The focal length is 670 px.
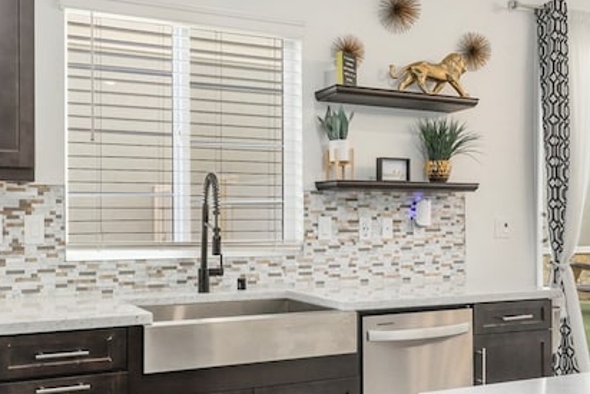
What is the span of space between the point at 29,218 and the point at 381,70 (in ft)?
6.67

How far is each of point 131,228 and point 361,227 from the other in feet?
4.11

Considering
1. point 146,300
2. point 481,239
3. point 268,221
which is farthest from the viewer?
point 481,239

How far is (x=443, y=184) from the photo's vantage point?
3643 millimetres

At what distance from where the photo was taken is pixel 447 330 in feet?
9.64

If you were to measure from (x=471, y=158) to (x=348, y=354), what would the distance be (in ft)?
5.78

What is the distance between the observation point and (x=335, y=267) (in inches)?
139

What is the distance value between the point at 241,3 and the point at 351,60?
0.63 meters

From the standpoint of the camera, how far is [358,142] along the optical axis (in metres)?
3.64

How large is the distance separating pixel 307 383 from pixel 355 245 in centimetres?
111

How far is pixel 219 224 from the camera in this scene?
319 centimetres

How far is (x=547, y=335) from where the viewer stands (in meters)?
3.31

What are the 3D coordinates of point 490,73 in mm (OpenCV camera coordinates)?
(1165, -737, 4136)

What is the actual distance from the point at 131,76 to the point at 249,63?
2.08ft

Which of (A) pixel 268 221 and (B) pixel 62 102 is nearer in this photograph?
(B) pixel 62 102

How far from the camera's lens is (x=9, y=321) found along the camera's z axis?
6.90 feet

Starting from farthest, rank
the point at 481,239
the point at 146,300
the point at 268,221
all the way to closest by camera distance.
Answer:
the point at 481,239, the point at 268,221, the point at 146,300

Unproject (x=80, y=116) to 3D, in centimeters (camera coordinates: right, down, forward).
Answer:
(-97, -36, 296)

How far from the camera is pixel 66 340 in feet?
7.12

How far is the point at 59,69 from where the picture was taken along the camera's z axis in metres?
2.89

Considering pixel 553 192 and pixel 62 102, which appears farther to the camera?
pixel 553 192

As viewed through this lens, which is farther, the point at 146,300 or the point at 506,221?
the point at 506,221

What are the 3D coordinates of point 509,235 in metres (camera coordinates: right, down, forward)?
(1.29, 0.24, 4.16)
